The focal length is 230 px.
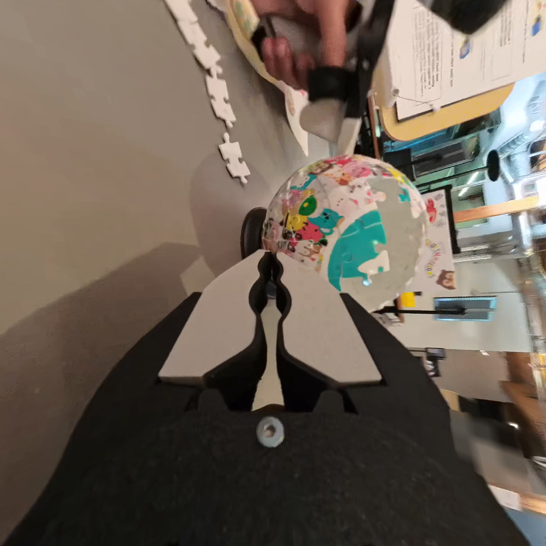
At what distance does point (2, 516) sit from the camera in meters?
0.071

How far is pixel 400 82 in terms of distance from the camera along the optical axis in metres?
0.378

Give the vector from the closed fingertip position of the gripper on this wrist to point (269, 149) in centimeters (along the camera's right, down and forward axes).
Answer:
(-0.4, -12.9, 11.5)

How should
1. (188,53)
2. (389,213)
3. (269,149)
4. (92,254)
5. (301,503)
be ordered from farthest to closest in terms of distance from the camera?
1. (269,149)
2. (188,53)
3. (389,213)
4. (92,254)
5. (301,503)

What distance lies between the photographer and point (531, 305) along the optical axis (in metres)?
4.456

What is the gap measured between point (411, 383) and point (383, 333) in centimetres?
1.8

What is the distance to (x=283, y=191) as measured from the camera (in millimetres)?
164

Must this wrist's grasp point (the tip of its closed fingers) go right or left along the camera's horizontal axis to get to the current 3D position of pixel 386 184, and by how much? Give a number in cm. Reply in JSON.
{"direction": "right", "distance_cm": 6.8}

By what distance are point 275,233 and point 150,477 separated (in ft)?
0.442

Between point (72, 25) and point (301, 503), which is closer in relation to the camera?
point (301, 503)

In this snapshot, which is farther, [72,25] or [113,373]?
[72,25]

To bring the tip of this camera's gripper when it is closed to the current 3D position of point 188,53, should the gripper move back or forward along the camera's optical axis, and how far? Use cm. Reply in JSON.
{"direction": "forward", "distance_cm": 2.3}

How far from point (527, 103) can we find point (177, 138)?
229.68 inches

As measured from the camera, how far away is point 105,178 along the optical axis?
0.356 ft

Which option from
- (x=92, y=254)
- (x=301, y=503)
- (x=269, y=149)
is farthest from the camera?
(x=269, y=149)

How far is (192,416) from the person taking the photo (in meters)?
0.051

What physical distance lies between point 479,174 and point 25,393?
22.282ft

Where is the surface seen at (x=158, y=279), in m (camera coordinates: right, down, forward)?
(-0.063, 0.004, 0.125)

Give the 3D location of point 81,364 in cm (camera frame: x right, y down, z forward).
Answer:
(-7.8, 3.7, 9.3)

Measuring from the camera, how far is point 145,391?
60 mm

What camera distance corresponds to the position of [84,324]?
9.5 cm

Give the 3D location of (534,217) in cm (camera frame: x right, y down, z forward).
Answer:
(446.6, -93.9, 390.8)

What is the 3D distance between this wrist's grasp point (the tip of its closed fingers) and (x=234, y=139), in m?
0.127

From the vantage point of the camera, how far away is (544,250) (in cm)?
408.1

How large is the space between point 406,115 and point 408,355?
0.481 m

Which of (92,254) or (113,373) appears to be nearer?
(113,373)

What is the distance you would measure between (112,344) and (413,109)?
1.746 feet
